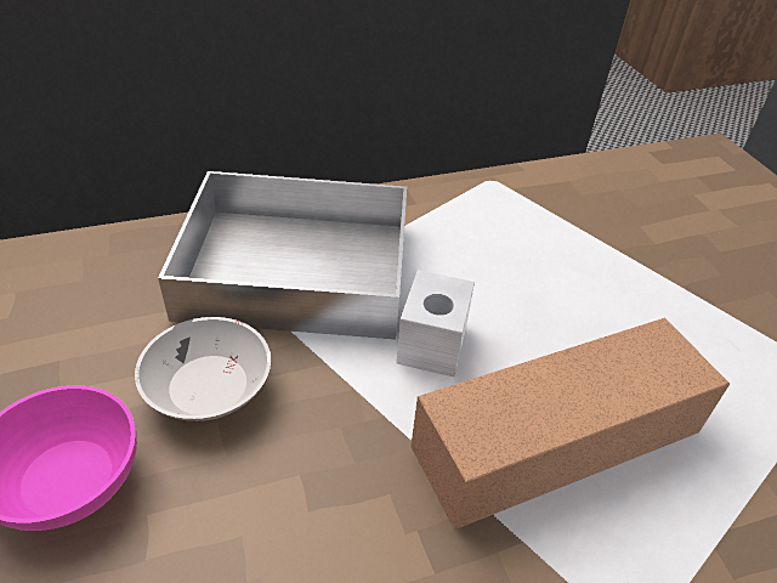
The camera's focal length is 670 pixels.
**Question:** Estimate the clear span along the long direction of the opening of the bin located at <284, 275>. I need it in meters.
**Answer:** 0.191

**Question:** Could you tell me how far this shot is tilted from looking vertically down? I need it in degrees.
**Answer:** 47

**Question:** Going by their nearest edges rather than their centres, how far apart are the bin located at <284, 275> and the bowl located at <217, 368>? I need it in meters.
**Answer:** 0.019

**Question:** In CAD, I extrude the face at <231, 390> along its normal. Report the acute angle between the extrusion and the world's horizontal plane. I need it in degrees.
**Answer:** 90

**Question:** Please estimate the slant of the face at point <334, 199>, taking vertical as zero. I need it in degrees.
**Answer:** 0

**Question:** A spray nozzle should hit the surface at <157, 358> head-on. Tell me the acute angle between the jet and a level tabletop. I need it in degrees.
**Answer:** 35

